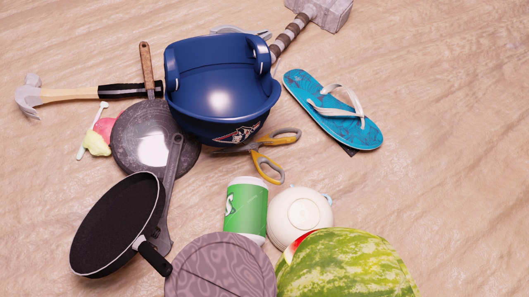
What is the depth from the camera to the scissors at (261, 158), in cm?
85.0
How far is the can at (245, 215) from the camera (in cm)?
78.7
